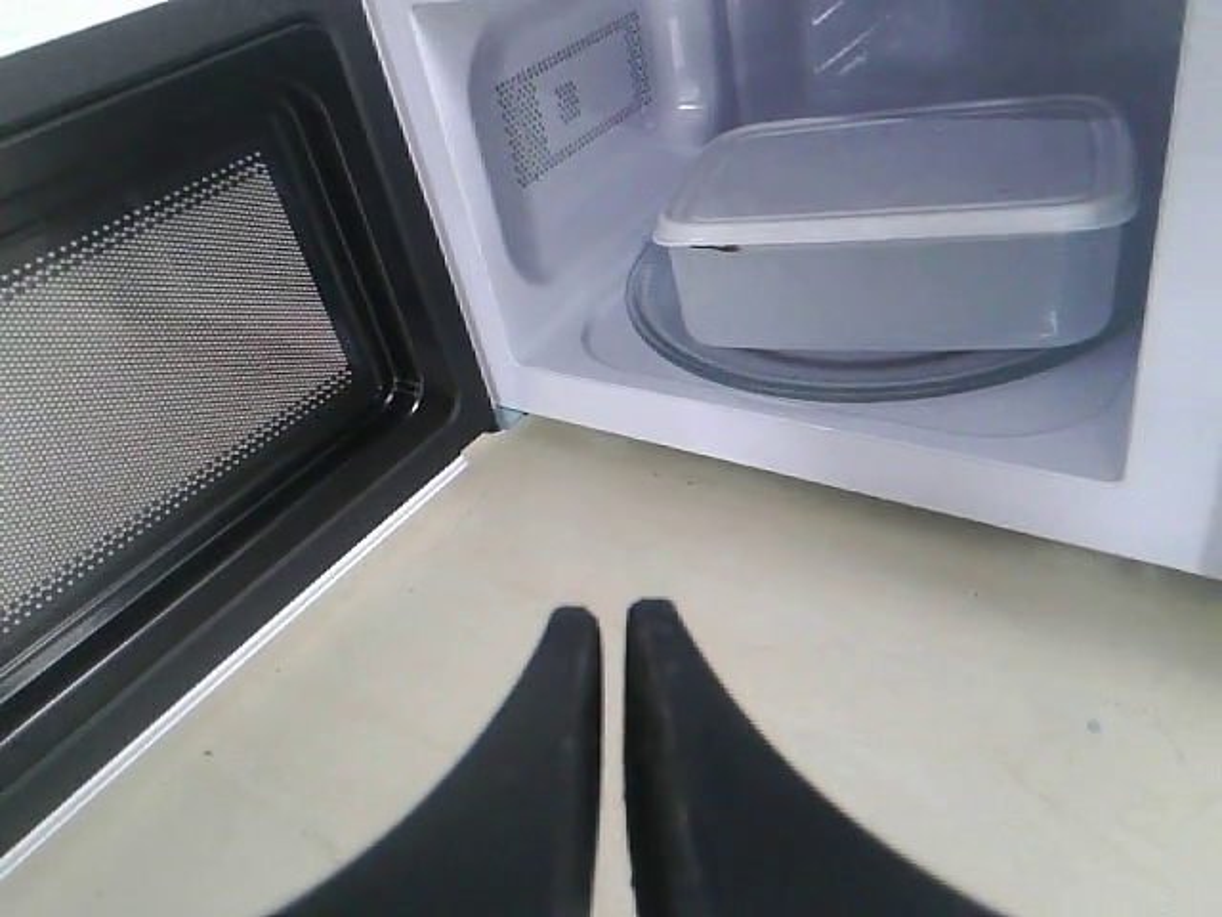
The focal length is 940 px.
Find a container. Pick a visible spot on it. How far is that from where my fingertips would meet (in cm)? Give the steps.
Where the fingertips would meet: pixel (604, 670), depth ≈ 12.0 cm
Container: pixel (898, 218), depth ≈ 35.5 cm
Ahead = object depth − fingertip depth = 35.5 − 12.0 = 23.5 cm
Right of the fingertips ≈ 11.0 cm
Down from the fingertips ≈ -10.8 cm
Total distance = √(ahead² + right² + down²) = √(23.5² + 11.0² + (-10.8)²) = 28.1 cm
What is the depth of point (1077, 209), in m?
0.33
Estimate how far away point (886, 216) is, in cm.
35.8
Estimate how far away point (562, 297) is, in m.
0.49
